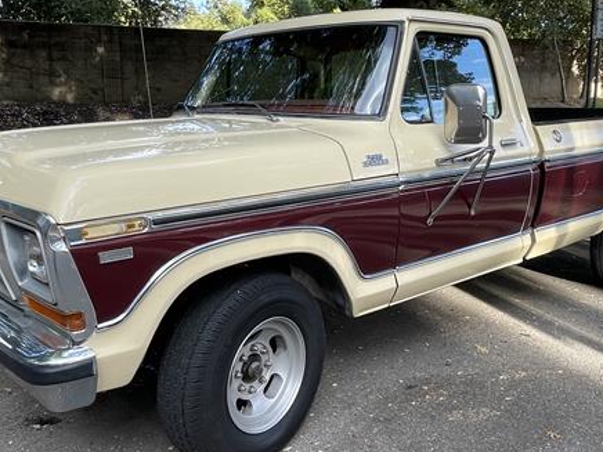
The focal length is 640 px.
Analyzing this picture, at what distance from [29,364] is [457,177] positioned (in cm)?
224

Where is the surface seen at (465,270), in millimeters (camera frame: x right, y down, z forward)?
(938, 253, 3635)

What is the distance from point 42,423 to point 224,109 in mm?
1942

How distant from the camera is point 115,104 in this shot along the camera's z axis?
38.8ft

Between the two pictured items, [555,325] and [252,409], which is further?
[555,325]

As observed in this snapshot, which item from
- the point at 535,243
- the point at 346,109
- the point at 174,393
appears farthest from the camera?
the point at 535,243

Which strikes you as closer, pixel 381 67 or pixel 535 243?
pixel 381 67

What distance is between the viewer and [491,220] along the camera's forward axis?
12.2ft

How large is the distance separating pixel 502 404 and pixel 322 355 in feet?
3.41

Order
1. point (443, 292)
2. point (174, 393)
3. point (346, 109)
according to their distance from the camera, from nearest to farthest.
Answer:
point (174, 393) → point (346, 109) → point (443, 292)

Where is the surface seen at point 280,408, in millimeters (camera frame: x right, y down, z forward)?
(-97, 842, 2987)

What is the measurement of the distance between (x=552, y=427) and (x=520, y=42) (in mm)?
15111

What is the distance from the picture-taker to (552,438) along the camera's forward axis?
3.01 metres

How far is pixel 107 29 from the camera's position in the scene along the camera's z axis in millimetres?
11617

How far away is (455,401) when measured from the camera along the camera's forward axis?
133 inches

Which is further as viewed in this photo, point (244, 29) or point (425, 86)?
point (244, 29)

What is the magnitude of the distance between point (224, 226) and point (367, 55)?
136cm

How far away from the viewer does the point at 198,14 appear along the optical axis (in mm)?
54058

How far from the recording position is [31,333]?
2464 mm

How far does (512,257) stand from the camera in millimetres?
3966

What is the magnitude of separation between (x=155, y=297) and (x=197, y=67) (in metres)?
10.6

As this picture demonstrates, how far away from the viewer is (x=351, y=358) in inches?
154

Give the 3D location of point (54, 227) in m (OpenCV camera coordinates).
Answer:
(-0.82, 0.00, 2.19)
